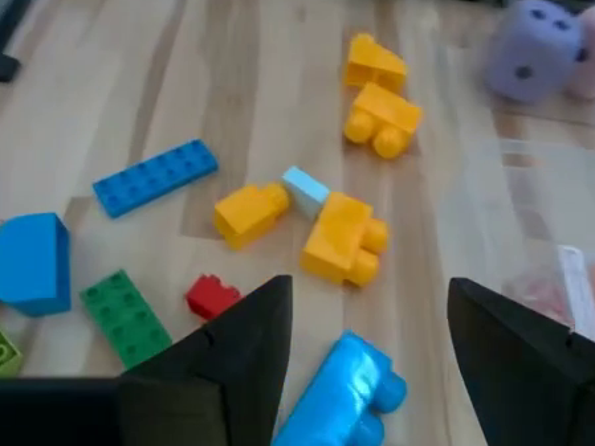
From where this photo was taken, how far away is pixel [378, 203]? approximately 39.1 cm
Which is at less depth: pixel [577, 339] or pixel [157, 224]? pixel [577, 339]
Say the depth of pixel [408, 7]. approximately 54.9 cm
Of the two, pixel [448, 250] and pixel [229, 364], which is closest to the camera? pixel [229, 364]
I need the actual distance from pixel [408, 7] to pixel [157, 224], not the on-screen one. approximately 43.0 cm
